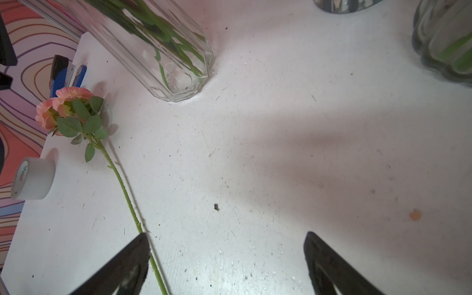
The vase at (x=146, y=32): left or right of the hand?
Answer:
left
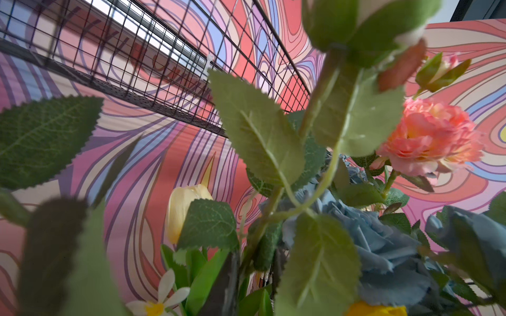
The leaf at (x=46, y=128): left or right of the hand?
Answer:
left
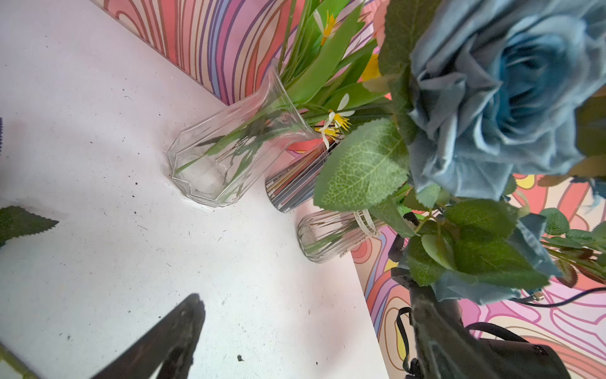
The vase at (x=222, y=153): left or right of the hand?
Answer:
left
